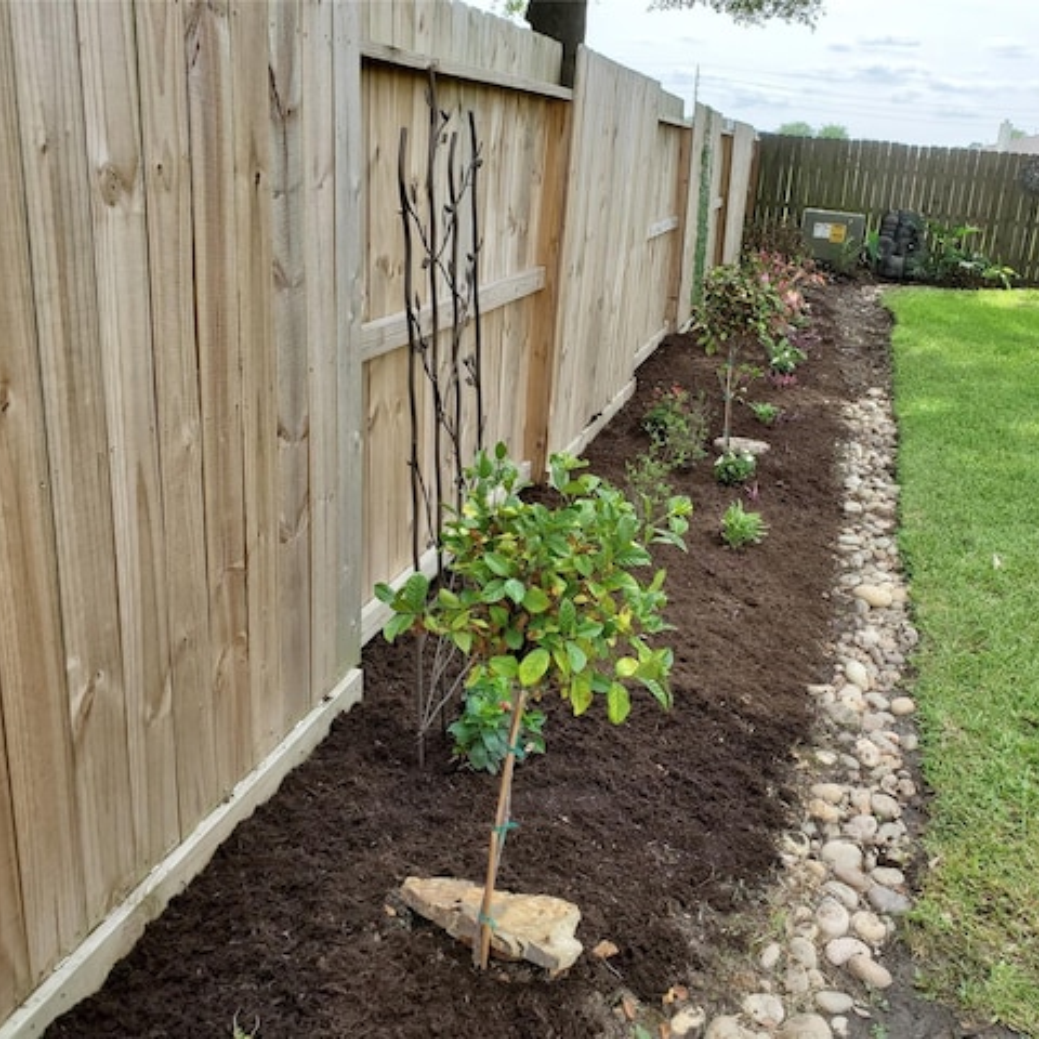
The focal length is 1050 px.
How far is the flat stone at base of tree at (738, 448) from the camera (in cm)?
599.2
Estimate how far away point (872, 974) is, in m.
2.388
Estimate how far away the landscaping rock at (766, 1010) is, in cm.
224.0
